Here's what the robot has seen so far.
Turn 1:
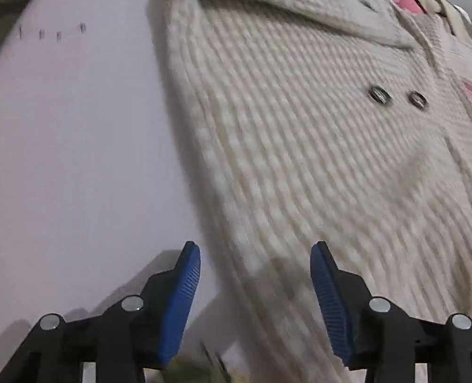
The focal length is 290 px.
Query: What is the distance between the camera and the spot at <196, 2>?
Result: ~18 cm
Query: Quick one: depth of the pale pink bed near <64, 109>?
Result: ~13 cm
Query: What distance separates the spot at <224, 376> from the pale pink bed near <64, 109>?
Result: ~15 cm
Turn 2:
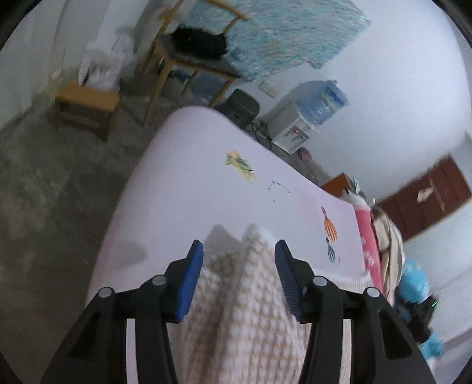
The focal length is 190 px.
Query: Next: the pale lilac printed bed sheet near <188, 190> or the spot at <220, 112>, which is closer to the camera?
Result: the pale lilac printed bed sheet near <188, 190>
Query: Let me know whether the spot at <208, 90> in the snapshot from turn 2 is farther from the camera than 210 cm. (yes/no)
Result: no
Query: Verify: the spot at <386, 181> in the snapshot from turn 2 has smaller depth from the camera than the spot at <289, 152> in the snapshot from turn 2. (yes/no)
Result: no
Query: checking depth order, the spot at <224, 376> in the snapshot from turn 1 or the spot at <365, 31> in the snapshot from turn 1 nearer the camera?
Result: the spot at <224, 376> in the snapshot from turn 1
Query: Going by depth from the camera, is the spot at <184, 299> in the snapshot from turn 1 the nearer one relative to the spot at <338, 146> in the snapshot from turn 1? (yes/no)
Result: yes
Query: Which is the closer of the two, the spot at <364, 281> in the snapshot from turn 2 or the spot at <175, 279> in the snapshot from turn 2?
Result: the spot at <175, 279> in the snapshot from turn 2
